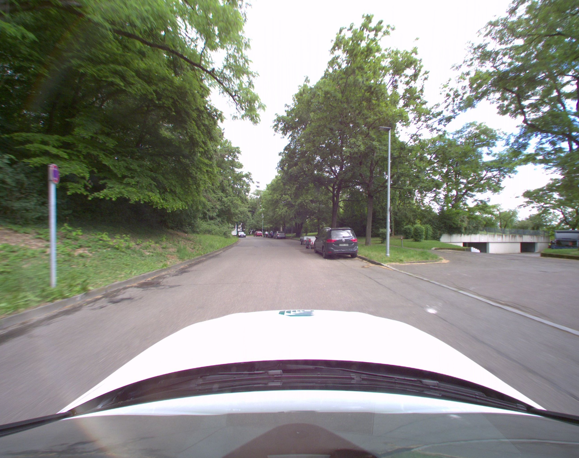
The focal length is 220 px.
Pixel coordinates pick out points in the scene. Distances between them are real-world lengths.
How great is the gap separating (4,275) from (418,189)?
14473 millimetres

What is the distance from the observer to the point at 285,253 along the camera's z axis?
13911mm

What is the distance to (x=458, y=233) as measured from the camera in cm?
2968

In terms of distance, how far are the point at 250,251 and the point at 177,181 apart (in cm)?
685

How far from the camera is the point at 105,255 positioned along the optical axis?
24.1 feet

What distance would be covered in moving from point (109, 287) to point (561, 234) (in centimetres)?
5056

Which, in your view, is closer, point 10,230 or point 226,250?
point 10,230

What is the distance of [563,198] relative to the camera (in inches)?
486

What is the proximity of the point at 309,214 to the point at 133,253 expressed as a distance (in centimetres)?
2981

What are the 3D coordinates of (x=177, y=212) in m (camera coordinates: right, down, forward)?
(-7.14, -0.92, 13.38)

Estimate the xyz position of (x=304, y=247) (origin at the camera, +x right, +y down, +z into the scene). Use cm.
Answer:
(96, 171, 1935)

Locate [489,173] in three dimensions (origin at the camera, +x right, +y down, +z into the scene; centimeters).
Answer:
(3012, -815, 3330)

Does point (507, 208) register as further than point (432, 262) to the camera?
Yes

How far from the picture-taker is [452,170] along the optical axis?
42.6ft

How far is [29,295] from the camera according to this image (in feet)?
13.5

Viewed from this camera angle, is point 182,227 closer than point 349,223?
Yes

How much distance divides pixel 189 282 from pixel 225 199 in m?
25.9

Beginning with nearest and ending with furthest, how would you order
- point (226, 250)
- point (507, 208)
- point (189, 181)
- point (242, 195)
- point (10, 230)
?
point (10, 230) → point (189, 181) → point (226, 250) → point (242, 195) → point (507, 208)

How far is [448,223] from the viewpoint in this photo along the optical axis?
27.4 meters

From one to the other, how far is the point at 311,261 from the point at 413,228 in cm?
2231

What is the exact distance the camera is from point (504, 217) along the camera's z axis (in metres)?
47.4

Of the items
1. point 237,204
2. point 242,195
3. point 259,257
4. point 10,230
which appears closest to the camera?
point 10,230

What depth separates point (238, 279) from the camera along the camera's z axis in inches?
267
